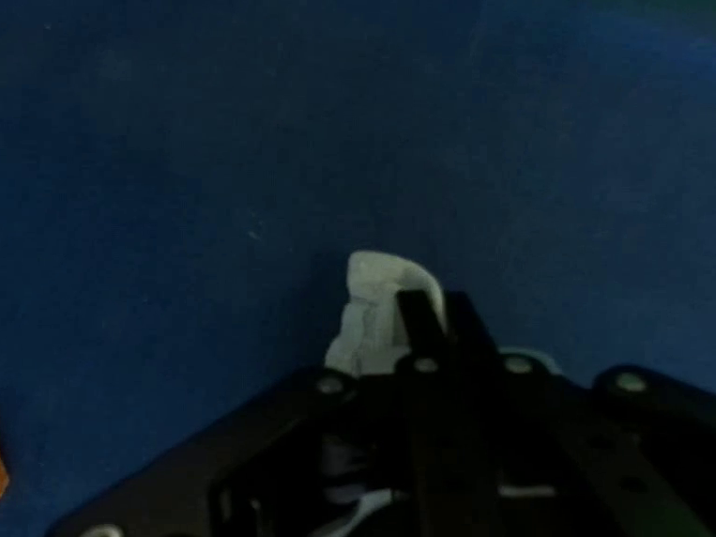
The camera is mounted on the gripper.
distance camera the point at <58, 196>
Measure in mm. Approximately 196mm.
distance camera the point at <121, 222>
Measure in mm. Approximately 198mm.
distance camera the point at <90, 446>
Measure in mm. Approximately 209mm.
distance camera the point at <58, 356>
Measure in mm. Approximately 204mm.
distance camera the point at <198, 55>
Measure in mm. Approximately 190mm.
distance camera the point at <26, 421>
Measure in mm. Approximately 207mm.
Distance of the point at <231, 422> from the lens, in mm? Close to 109mm.
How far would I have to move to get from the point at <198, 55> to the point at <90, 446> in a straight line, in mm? roughly 123mm
